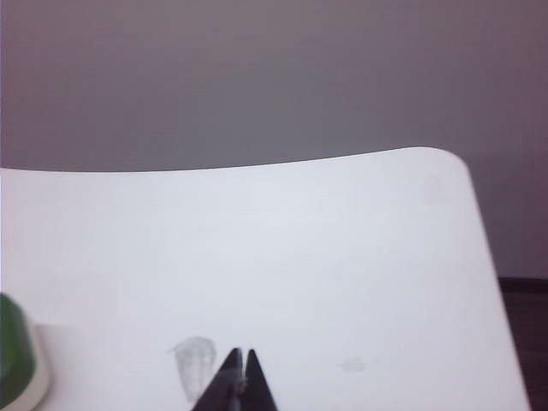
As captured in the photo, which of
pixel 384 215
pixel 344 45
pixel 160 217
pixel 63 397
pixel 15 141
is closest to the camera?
pixel 63 397

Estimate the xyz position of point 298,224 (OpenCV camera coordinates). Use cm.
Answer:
(2.0, 2.1, 39.2)

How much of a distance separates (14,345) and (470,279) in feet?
1.14

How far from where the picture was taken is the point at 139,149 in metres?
0.92

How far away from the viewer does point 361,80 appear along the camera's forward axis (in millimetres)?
710

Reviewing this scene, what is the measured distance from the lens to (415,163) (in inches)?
17.01

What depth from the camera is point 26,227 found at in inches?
18.44

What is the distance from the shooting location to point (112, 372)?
303mm

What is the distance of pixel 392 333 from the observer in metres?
0.29

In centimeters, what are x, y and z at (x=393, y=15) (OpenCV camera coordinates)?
(18.4, -30.3, 63.0)

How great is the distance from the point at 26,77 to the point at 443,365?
945mm

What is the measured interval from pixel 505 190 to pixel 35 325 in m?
0.85

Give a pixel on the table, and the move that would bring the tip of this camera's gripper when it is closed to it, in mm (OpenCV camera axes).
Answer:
[300, 239], offset (29, -3, 281)

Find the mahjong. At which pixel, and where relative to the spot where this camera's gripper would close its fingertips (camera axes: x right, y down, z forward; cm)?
(15, 355), offset (-17.6, 6.9, 17.7)

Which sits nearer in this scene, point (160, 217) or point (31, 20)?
point (160, 217)

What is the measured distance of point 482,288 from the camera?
303 mm

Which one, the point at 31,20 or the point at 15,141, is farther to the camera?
the point at 15,141

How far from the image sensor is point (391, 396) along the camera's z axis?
0.840ft

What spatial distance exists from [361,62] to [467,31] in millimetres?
171
